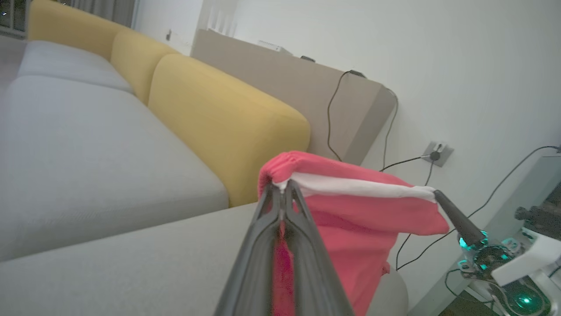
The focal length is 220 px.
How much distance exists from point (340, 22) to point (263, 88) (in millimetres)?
573

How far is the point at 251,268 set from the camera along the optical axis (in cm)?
6.3

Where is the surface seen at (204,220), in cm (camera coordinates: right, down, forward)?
(-17.9, 16.6, 51.9)

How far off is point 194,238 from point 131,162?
35.7 centimetres

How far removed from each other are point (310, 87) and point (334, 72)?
124mm

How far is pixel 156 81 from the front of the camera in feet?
4.342

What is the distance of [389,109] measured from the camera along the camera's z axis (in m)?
0.986

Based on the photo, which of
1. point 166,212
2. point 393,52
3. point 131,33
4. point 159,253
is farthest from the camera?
point 131,33

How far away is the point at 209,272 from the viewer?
1.291ft

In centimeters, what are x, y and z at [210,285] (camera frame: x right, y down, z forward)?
(-11.9, 23.4, 37.2)

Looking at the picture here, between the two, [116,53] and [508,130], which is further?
[116,53]

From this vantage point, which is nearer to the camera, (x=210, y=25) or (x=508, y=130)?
(x=508, y=130)

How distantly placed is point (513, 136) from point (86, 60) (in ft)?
8.186

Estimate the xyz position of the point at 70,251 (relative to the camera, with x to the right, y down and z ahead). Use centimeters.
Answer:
(-34.2, 16.4, 33.8)

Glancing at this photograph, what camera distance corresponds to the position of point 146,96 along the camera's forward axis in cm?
140.8

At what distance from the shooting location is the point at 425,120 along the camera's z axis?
0.925 meters

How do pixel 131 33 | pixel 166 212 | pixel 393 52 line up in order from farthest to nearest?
pixel 131 33, pixel 393 52, pixel 166 212

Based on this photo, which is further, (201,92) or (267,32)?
(267,32)

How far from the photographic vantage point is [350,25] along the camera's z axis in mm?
1158

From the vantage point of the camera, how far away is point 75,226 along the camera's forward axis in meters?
0.450

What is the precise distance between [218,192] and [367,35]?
105.8 centimetres

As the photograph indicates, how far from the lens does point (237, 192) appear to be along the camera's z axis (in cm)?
81.3

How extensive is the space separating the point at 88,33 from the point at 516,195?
313.2 centimetres
